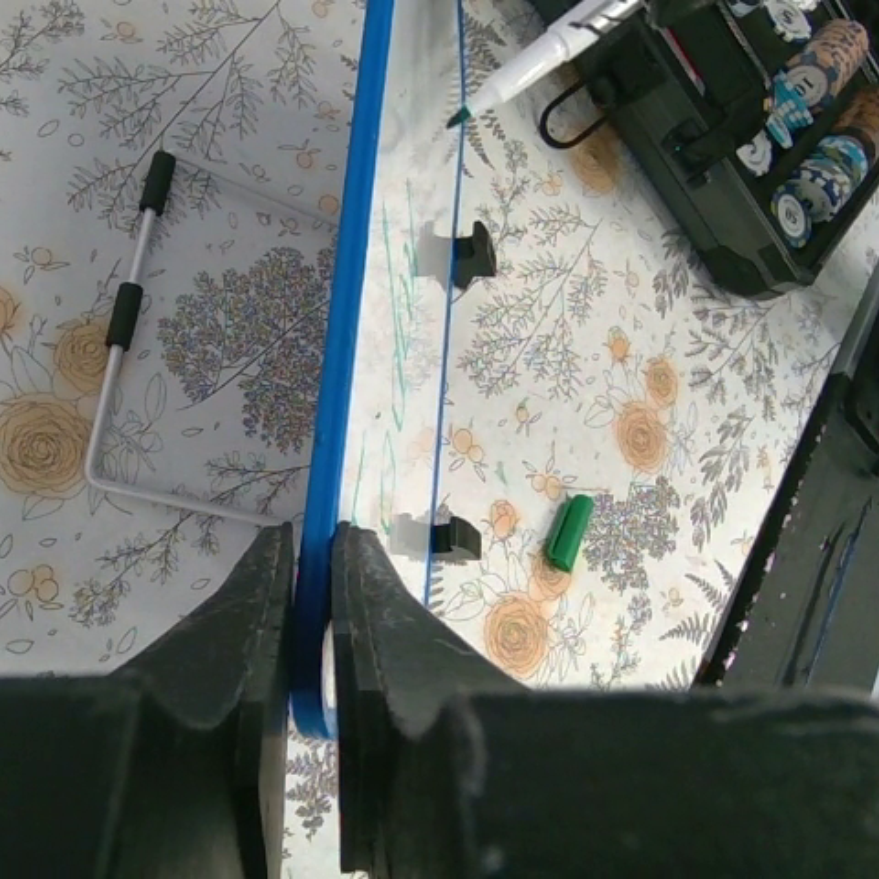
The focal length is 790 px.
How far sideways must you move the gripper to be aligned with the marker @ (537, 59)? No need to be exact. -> right 6 cm
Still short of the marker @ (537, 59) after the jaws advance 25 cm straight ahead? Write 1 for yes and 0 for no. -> 0
